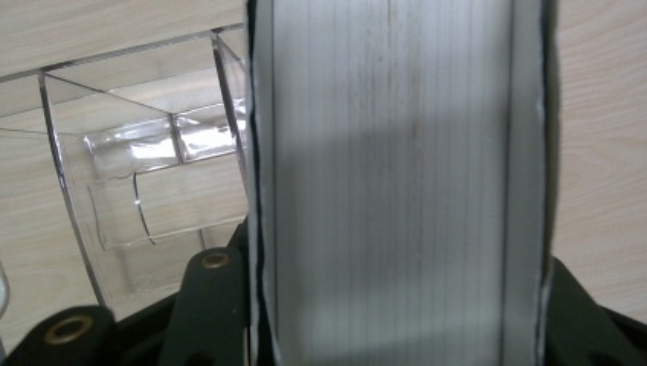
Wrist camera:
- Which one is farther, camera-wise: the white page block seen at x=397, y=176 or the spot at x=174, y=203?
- The spot at x=174, y=203.
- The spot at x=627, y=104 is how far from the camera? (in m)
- 0.271 metres.
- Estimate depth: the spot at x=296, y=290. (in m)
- 0.063 metres.
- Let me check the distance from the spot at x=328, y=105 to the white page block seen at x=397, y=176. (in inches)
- 0.7 inches.
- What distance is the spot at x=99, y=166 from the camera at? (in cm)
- 26.8 centimetres.
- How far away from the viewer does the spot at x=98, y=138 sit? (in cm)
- 26.6 centimetres.
